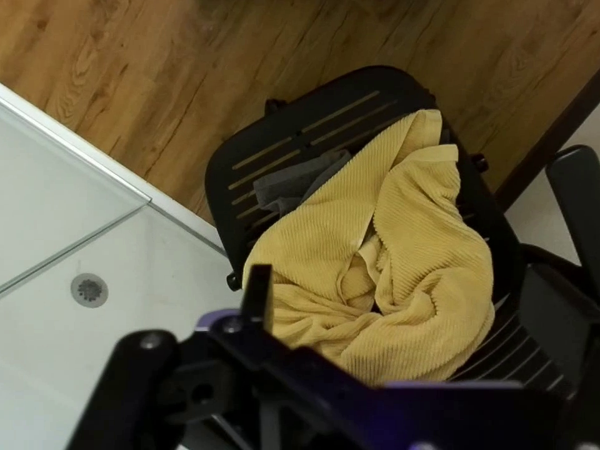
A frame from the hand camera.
farther from viewpoint the chair seat at <379, 87> vs the point at <593, 49>: the point at <593, 49>
the towel at <425, 232> / the chair seat at <379, 87> distance: 9.5 inches
farther from camera (the towel at <425, 232> vs the point at <173, 321>): the point at <173, 321>
d(the point at <593, 49>, the point at <252, 218>): 40.0 inches
the point at <252, 218> vs the point at <513, 27> closest: the point at <252, 218>
range to the point at <408, 202>: 29.0 inches
